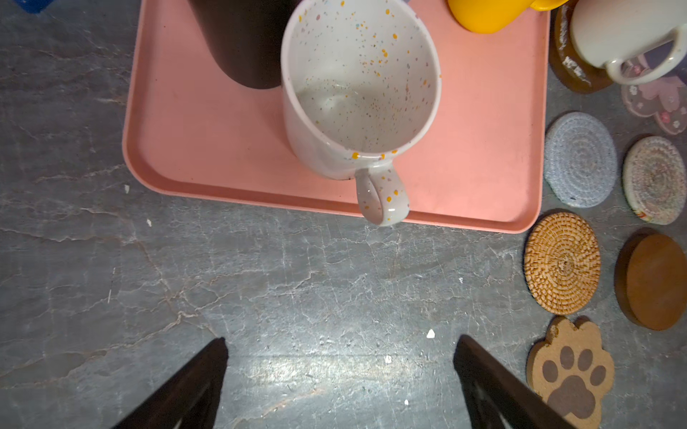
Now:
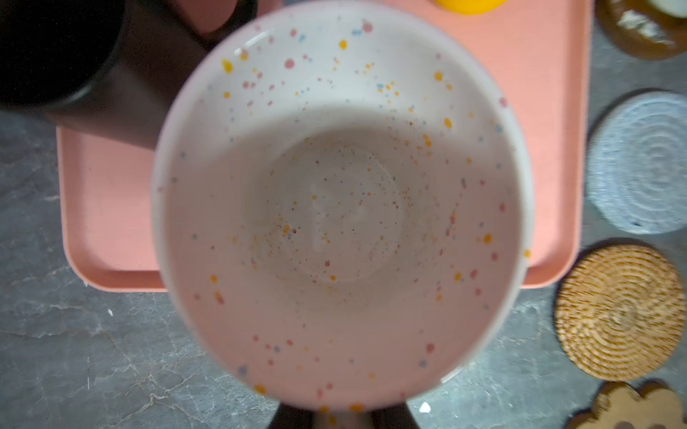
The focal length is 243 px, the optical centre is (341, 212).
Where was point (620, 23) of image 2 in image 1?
[564, 62]
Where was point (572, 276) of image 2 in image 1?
[535, 231]
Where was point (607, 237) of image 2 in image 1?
[555, 208]
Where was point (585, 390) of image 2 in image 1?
[542, 323]
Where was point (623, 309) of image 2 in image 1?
[565, 259]
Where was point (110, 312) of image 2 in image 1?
[148, 222]
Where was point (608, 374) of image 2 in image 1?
[557, 308]
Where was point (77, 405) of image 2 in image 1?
[90, 321]
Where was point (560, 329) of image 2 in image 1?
[527, 271]
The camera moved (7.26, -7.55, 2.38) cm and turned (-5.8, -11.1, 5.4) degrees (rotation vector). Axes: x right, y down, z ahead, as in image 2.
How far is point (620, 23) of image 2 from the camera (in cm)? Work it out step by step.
In image 1: (564, 62)
Lens distortion: small, but non-square pixels can throw off triangulation
Depth by eye ~ 17.9 cm
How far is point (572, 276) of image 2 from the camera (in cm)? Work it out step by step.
In image 1: (535, 231)
Lens distortion: small
With the camera's turn undone = (535, 231) rotated by (5.8, 11.1, -5.4) degrees = (628, 183)
Disparity in y = 183 - 276 = -93 px
Pixels from centre = 183 - 212 = -29 px
Depth = (focal length * move down - pixels from centre * move ahead) / disparity = (243 * (-7.55) - (-29) * 2.38) / (-93) = (-1834.65 - (-69.02)) / (-93) = -1765.63 / (-93) = 19.0 cm
